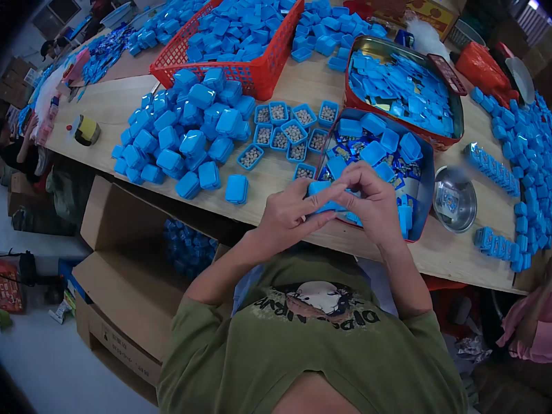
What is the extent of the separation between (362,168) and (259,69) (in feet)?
1.100

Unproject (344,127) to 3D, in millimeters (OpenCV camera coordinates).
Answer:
(159, -187, 452)

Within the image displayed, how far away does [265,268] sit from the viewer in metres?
0.458

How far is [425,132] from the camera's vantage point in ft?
1.285

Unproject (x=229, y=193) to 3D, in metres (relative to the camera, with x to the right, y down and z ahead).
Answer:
(-0.097, -0.029, 0.435)

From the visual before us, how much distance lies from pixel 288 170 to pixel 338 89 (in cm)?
26.8

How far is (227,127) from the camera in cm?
41.6

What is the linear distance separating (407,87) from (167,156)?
65.2cm

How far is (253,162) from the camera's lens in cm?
47.1

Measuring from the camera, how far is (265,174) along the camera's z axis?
48.1cm

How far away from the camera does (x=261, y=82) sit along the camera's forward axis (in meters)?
0.446

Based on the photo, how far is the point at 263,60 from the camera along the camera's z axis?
37.8cm

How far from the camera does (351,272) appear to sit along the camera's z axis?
45.4 centimetres

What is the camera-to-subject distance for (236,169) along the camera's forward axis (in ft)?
1.596

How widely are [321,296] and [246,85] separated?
1.747 feet

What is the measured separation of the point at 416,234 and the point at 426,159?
19.1cm

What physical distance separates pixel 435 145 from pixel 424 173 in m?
0.098

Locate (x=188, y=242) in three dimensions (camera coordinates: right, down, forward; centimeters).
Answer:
(-49.7, 19.6, 111.0)
